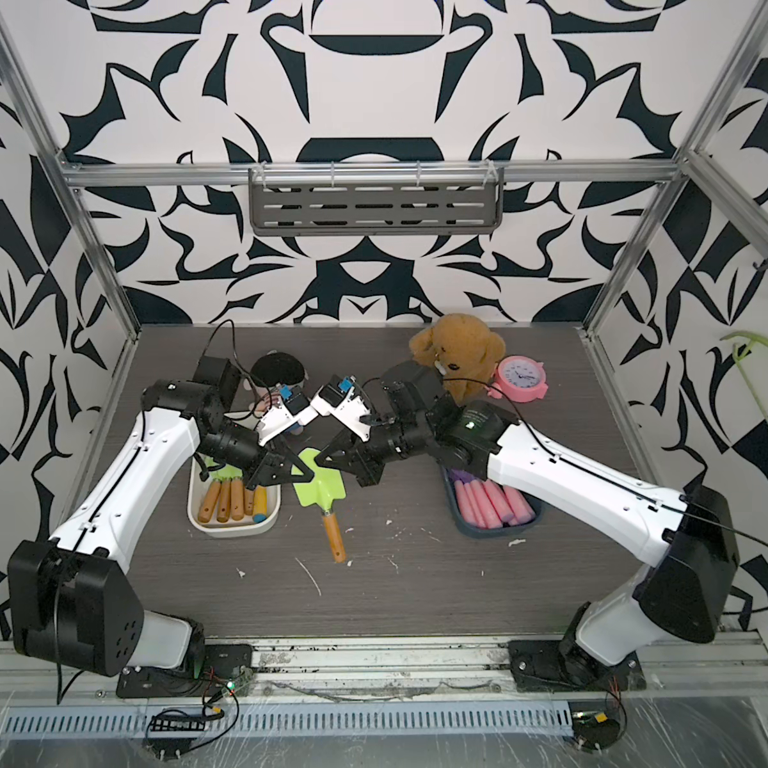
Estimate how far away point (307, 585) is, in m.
0.841
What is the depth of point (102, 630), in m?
0.417
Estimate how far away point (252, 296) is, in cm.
119.8
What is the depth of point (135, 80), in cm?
83.2
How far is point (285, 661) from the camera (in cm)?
76.9
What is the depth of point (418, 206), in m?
1.028
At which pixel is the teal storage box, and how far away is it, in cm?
(509, 530), 87.3 cm
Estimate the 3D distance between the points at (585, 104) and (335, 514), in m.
0.837
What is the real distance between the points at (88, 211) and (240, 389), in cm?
61.3
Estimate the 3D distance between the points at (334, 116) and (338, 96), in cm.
3.9
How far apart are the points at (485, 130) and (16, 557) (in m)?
0.952
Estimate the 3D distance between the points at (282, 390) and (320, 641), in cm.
42.7
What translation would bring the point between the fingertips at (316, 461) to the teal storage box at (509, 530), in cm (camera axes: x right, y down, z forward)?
33.9, 15.1, 15.5
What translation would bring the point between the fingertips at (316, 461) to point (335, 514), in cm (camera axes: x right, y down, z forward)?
2.7, 8.7, 2.9
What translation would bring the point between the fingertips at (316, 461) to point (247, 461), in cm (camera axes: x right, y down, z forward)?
-9.2, -0.9, -5.3
